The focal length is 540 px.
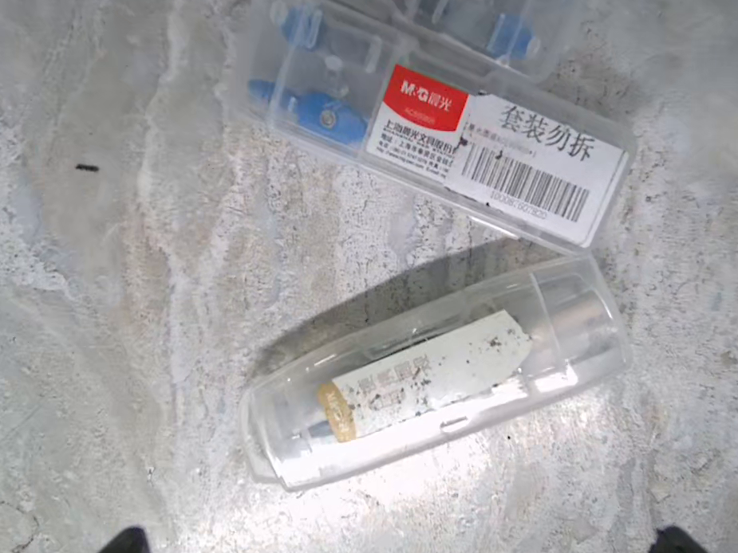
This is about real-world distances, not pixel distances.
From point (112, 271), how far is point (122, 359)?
1.26 inches

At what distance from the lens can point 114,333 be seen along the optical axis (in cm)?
20.5

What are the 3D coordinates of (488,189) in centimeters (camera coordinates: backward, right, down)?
(-16.6, 3.8, -2.6)

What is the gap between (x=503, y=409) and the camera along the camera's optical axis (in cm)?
17.9

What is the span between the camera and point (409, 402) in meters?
0.181

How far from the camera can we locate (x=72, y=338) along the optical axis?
0.207m

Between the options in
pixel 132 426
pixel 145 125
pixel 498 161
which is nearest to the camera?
pixel 498 161

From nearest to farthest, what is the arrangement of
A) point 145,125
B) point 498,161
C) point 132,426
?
point 498,161 < point 145,125 < point 132,426

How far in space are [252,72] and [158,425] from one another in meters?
0.129

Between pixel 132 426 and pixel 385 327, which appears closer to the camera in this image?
pixel 385 327

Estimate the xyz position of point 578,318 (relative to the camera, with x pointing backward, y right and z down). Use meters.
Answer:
(-0.171, 0.068, 0.012)

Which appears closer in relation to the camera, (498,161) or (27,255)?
(498,161)

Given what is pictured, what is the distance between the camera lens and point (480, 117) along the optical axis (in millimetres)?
162

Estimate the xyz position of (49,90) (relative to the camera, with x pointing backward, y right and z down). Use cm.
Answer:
(-18.7, -11.0, -6.0)

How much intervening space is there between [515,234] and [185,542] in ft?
0.566

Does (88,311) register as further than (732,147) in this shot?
Yes

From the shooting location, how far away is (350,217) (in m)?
0.190

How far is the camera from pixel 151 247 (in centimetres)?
19.7

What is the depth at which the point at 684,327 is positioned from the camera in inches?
7.42

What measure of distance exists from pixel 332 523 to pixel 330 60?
16.2 cm

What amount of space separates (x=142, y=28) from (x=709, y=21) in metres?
0.187

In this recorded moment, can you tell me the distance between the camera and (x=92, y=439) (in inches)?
8.48

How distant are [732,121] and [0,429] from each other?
0.946ft
